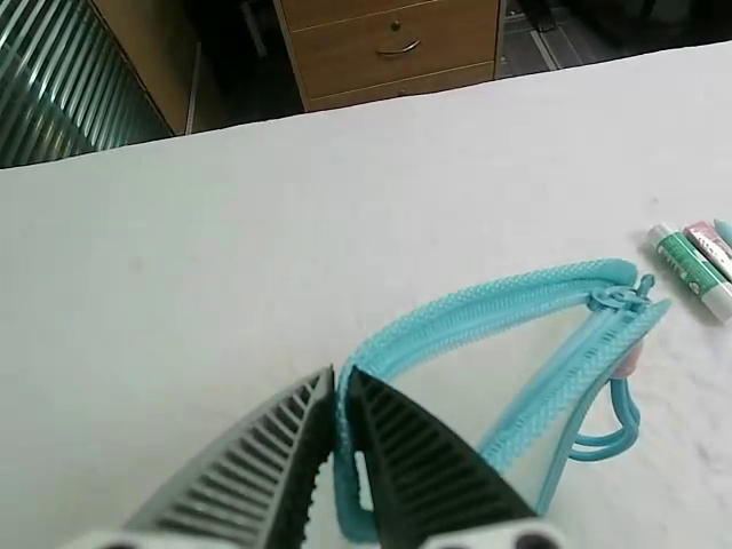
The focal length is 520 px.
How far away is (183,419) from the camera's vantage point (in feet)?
1.083

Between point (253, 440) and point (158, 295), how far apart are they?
0.999ft

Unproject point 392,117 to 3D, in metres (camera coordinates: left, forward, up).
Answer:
(-0.022, 0.445, 0.136)

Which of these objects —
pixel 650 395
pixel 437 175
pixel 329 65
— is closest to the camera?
pixel 650 395

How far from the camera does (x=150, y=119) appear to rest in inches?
44.27

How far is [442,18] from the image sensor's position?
1.215 m

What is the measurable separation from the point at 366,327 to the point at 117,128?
87.6cm

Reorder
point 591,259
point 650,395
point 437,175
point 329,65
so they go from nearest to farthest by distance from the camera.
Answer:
1. point 650,395
2. point 591,259
3. point 437,175
4. point 329,65

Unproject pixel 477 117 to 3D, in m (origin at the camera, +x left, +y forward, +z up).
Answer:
(-0.092, 0.433, 0.132)

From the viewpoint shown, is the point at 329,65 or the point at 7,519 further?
the point at 329,65

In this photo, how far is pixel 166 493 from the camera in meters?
0.092

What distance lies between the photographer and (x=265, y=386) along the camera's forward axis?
33.5 centimetres

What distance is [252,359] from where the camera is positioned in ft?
1.135

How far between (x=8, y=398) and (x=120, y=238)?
13.7 cm

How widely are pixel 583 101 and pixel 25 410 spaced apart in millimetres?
476

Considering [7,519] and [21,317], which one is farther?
[21,317]

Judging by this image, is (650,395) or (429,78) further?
(429,78)

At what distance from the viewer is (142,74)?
1.082 metres

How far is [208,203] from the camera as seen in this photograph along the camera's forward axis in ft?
1.381

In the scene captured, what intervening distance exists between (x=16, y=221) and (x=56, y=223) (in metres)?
0.039

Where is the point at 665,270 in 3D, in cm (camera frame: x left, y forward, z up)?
(-19.8, 34.5, 0.3)

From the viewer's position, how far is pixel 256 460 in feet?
0.333

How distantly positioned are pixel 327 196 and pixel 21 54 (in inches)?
26.69
